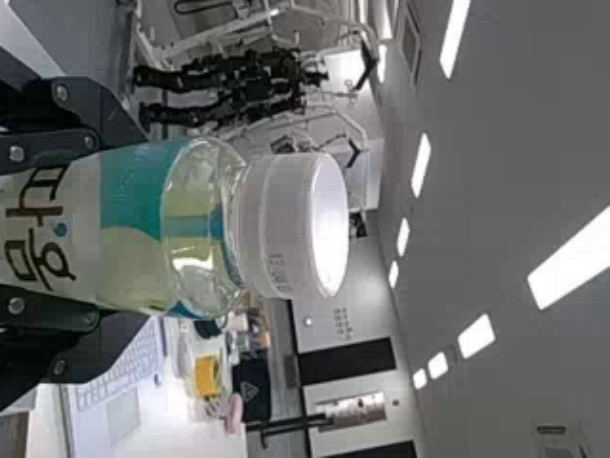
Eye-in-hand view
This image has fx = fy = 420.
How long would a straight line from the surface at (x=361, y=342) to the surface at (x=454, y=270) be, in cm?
441.4 cm
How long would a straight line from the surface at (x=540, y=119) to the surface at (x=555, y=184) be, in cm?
46.9 cm
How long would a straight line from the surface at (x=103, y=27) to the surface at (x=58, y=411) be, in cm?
261.9 cm
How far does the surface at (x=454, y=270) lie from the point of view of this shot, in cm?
508.3 cm
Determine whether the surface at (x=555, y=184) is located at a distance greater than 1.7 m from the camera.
yes
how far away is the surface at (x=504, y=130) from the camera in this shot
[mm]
3310 mm
